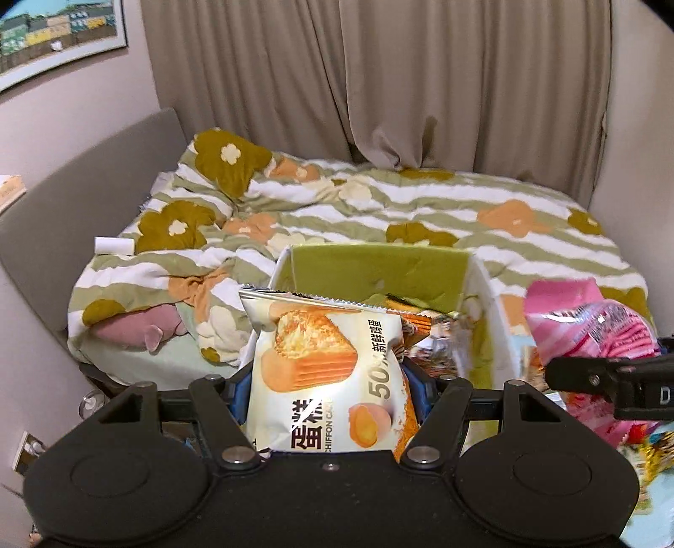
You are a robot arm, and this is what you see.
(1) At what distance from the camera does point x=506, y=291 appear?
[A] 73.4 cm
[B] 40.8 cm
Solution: [A] 73.4 cm
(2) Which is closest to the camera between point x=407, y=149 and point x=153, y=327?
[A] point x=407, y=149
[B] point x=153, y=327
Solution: [B] point x=153, y=327
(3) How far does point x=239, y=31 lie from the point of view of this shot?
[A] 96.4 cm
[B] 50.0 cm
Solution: [A] 96.4 cm
